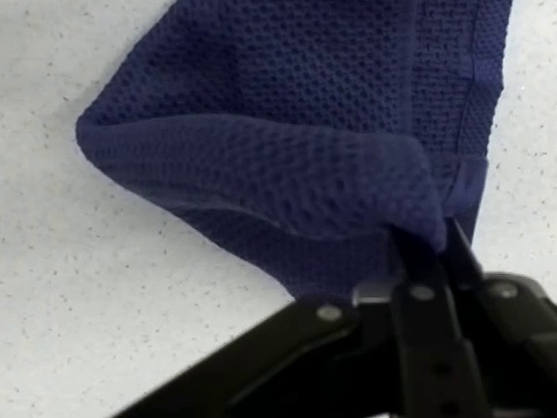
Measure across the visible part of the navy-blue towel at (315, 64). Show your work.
Physical size ≈ 16.8 cm
Opposite edges: (146, 36), (498, 95)
Apparent size = √((498 - 146)² + (95 - 36)²) = 357 px
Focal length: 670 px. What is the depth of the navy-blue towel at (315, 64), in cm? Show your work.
Distance = focal length × physical size / apparent size = 670 × 16.8 / 357 = 31.5 cm
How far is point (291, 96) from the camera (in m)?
0.305
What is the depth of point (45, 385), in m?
0.394
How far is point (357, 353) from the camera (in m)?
0.117
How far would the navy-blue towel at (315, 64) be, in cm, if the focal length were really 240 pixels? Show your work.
Distance = focal length × physical size / apparent size = 240 × 16.8 / 357 = 11.3 cm
